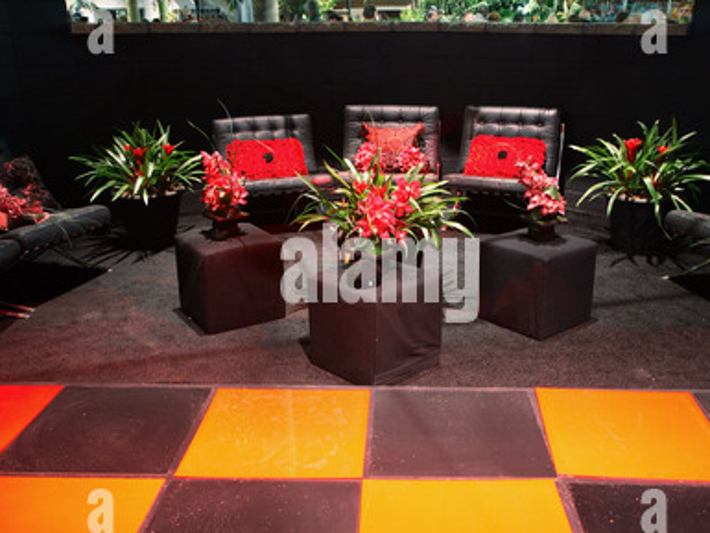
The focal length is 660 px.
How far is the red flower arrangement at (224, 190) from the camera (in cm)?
349.0
